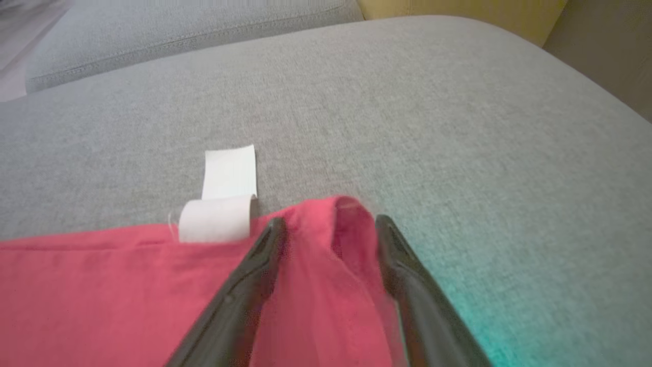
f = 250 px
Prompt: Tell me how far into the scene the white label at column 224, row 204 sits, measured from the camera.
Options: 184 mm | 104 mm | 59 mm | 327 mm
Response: 104 mm

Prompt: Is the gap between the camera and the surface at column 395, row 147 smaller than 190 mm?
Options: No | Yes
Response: Yes

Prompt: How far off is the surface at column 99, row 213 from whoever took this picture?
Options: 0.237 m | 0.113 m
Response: 0.113 m

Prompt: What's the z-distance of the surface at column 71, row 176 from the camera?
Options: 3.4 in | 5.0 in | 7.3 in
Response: 5.0 in

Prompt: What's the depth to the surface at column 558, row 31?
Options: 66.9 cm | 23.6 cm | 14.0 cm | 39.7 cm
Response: 39.7 cm

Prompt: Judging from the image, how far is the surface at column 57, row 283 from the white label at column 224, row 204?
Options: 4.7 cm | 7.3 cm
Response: 7.3 cm

